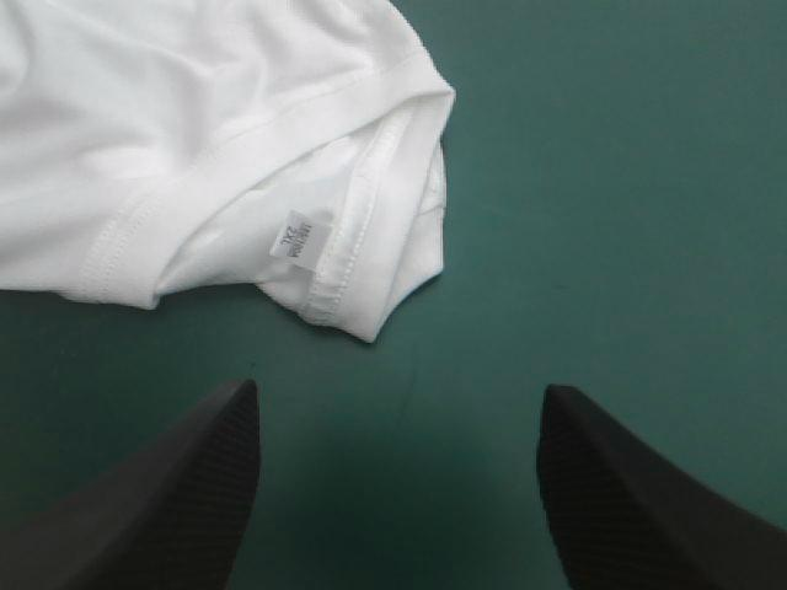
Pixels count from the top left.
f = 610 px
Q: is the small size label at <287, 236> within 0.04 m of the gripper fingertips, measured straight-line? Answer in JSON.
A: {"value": false}
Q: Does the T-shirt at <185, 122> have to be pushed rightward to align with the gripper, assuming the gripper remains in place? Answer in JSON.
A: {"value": true}
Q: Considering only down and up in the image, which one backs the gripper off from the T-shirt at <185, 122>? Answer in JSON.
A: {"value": "down"}
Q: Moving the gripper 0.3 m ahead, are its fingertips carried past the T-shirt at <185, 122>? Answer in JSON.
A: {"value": true}
